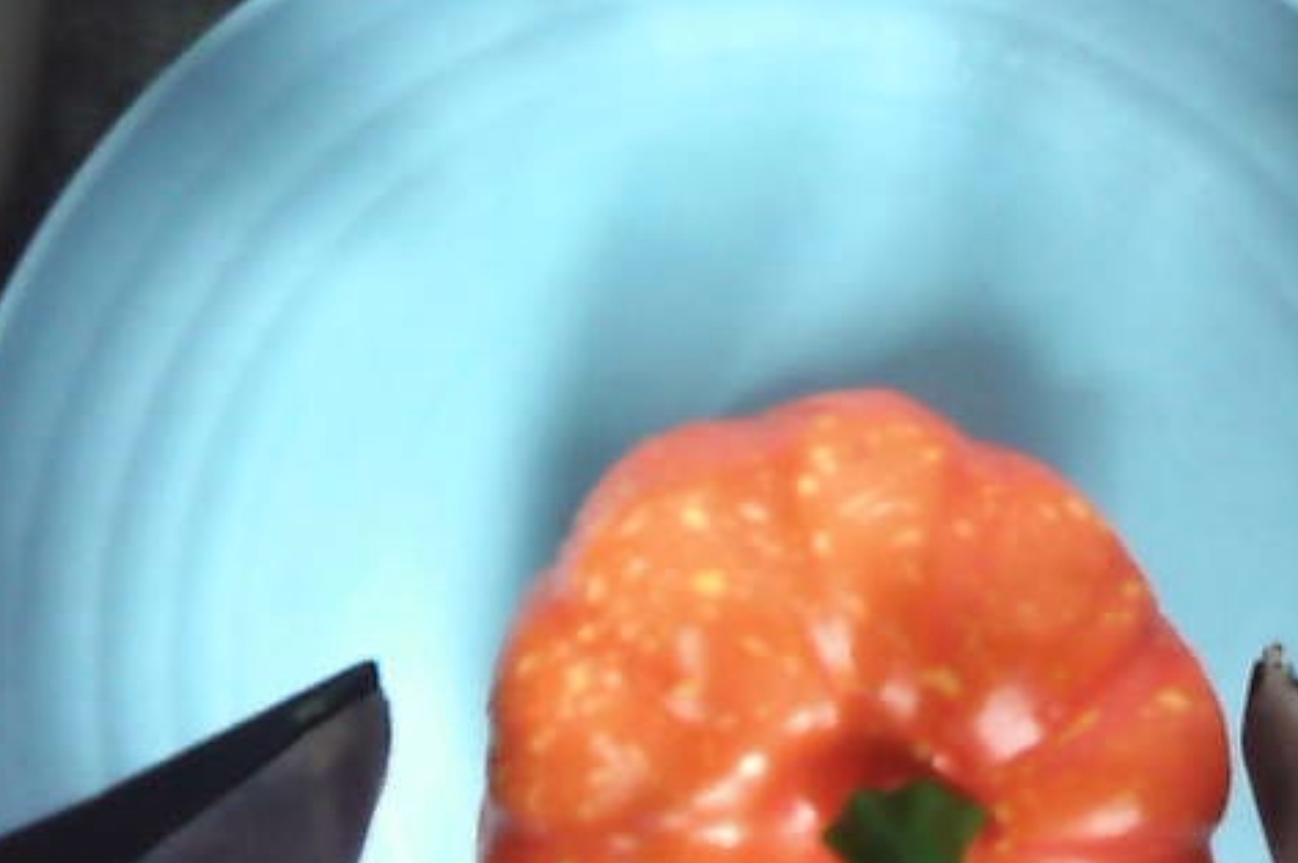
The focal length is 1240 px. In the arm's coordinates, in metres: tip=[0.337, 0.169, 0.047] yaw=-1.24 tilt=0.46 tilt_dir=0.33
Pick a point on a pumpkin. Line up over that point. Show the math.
Pumpkin: pixel (867, 856)
Going straight down, the gripper lands at: (818, 695)
Gap right in the image ~ 0.004 m
Gap up in the image ~ -0.010 m
Image right, in the arm's axes = (cos(yaw), sin(yaw)) = (cos(-1.24), sin(-1.24)) = (0.325, -0.946)
Image up, in the arm's axes = (-sin(yaw), cos(yaw)) = (0.946, 0.325)
Move = gap right * image right + gap up * image up = 0.004 * (0.325, -0.946) + (-0.010) * (0.946, 0.325) = (-0.008, -0.007) m
Target = tip + move = (0.337, 0.169) + (-0.008, -0.007) = (0.329, 0.162) m
Length of the move = sqrt((-0.008)**2 + (-0.007)**2) = 0.011 m
Already lined up (within 0.02 m)? 0.011 < 0.02, so yes
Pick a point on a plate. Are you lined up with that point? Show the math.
Plate: pixel (279, 295)
Going straight down, the gripper lands at: (818, 695)
Gap right in the image ~ -0.070 m
Gap up in the image ~ 0.047 m
Image right, in the arm's axes = (cos(yaw), sin(yaw)) = (cos(-1.24), sin(-1.24)) = (0.325, -0.946)
Image up, in the arm's axes = (-sin(yaw), cos(yaw)) = (0.946, 0.325)
Move = gap right * image right + gap up * image up = -0.070 * (0.325, -0.946) + 0.047 * (0.946, 0.325) = (0.022, 0.081) m
Target = tip + move = (0.337, 0.169) + (0.022, 0.081) = (0.359, 0.250) m
Length of the move = sqrt(0.022**2 + 0.081**2) = 0.084 m
Lined up (within 0.02 m)? 0.084 >= 0.02, so no
